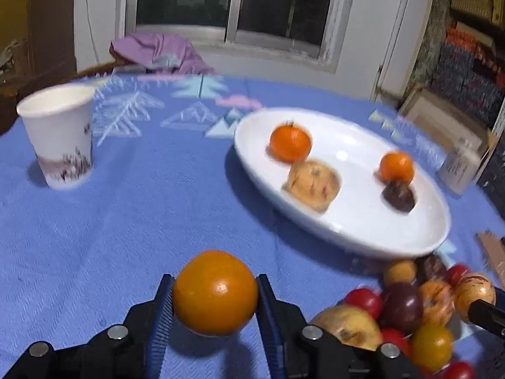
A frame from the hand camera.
Prompt: To slide the orange fruit at (214, 292) horizontally in the image until it touches the paper cup, which way does the orange fruit at (214, 292) move, left or right?
A: right
B: left
Response: B

Prompt: Reading this image like a line of Arabic text, which would you reach first, the paper cup or the orange fruit at (214, 292)?
A: the orange fruit
B: the paper cup
Response: A

Prompt: If the picture loses rows of pixels from its bottom, does the orange fruit at (214, 292) outlast the paper cup?
A: no
B: yes
Response: A

Prompt: If a gradient fades the image to black at its top edge, which of the orange fruit at (214, 292) or the paper cup would be dimmed more?
A: the orange fruit
B: the paper cup
Response: B

